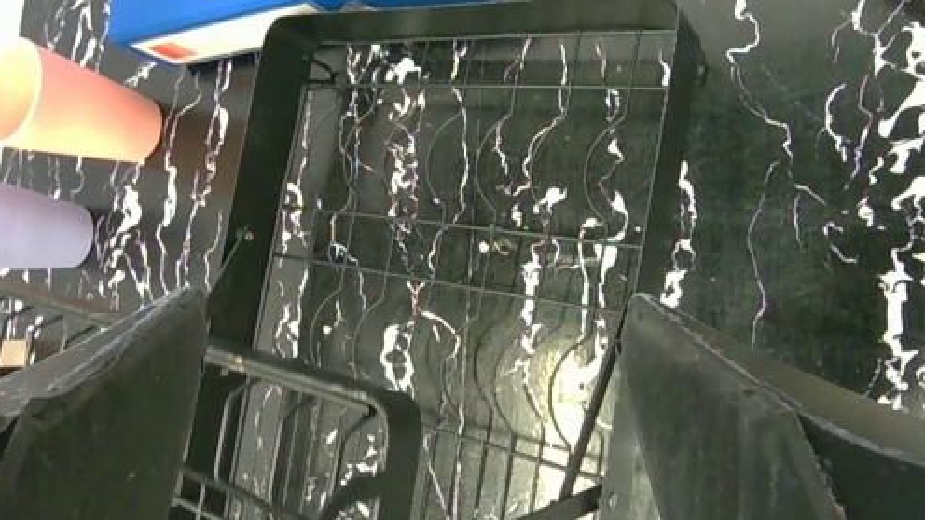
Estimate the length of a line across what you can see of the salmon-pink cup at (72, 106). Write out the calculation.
Physical span ≈ 7.5 cm
Endpoints: (51, 151), (90, 69)
Apparent span = √((90 - 51)² + (151 - 69)²) = 91 px
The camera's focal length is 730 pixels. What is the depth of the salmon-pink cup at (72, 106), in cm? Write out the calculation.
Distance = focal length · physical span / apparent span = 730 · 7.5 / 91 = 60.2 cm
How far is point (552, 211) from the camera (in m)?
0.45
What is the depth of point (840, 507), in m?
0.07
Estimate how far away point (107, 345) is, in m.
0.11
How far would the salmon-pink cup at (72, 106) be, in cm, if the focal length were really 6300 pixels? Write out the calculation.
Distance = focal length · physical span / apparent span = 6300 · 7.5 / 91 = 519.2 cm
